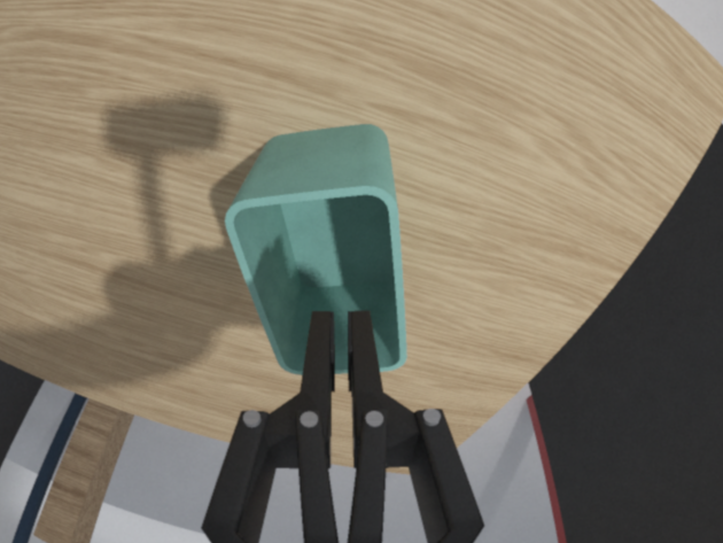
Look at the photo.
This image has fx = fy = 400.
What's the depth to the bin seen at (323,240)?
I'd say 26.9 centimeters.
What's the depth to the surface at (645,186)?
I'd say 23.8 centimeters.
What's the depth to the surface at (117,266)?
I'd say 29.0 centimeters.
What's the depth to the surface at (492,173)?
I'd say 23.9 centimeters.
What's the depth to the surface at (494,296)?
I'd say 30.5 centimeters.
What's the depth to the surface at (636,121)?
I'd say 20.8 centimeters.
